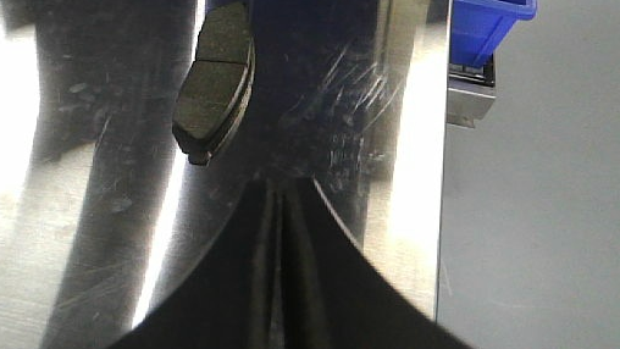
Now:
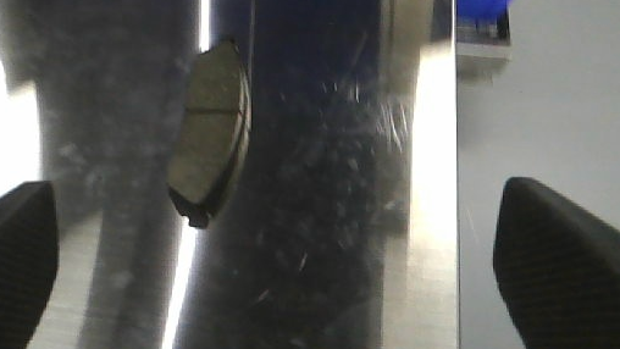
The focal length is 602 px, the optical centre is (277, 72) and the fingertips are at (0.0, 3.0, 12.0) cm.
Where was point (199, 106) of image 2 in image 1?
[208, 56]
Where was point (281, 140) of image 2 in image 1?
[281, 96]
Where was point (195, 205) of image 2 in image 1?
[198, 142]
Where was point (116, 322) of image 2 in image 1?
[111, 242]
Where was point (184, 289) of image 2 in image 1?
[180, 216]
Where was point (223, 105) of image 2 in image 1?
[232, 57]
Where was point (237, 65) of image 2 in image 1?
[247, 24]
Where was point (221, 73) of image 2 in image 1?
[232, 29]
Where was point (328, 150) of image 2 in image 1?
[326, 107]
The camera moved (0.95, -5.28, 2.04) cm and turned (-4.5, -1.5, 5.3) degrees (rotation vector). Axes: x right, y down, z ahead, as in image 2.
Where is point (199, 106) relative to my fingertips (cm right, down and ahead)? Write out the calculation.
In image 1: (208, 56)
Lens distortion: small
With the camera's turn undone = (208, 56) rotated by (4.5, 1.5, -5.3) degrees = (220, 14)
Shift in y = 14 - 106 = -92 px
Pixels from centre = 14 - 72 = -58 px
Depth = (focal length × move down - pixels from centre × move ahead) / shift = (602 × (-5.28) - (-58) × 2.04) / (-92) = (-3178.56 - (-118.32)) / (-92) = -3060.24 / (-92) = 33.3 cm
Right of the camera = (x - centre x) × depth / focal length = (199 - 277) × 33.3 / 602 = -4.3 cm
Down from the camera = (y - centre y) × depth / focal length = (106 - 72) × 33.3 / 602 = 1.9 cm
From the fingertips = (right, down, depth) - fingertips = (-4.3, 1.9, 33.3) - (0.0, 3.0, 12.0) = (-4.3, -1.1, 21.3) cm
Between the fingers? no
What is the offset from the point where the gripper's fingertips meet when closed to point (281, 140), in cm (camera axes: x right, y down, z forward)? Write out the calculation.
In image 1: (281, 96)
Lens distortion: small
With the camera's turn undone = (281, 96) rotated by (4.5, 1.5, -5.3) degrees = (297, 48)
Shift in y = 48 - 140 = -92 px
Pixels from centre = 48 - 72 = -24 px
Depth = (focal length × move down - pixels from centre × move ahead) / shift = (602 × (-5.28) - (-24) × 2.04) / (-92) = (-3178.56 - (-48.96)) / (-92) = -3129.6 / (-92) = 34.0 cm
Right of the camera = (x - centre x) × depth / focal length = (281 - 277) × 34.0 / 602 = 0.2 cm
Down from the camera = (y - centre y) × depth / focal length = (140 - 72) × 34.0 / 602 = 3.8 cm
From the fingertips = (right, down, depth) - fingertips = (0.2, 3.8, 34.0) - (0.0, 3.0, 12.0) = (0.2, 0.8, 22.0) cm
Between the fingers? no
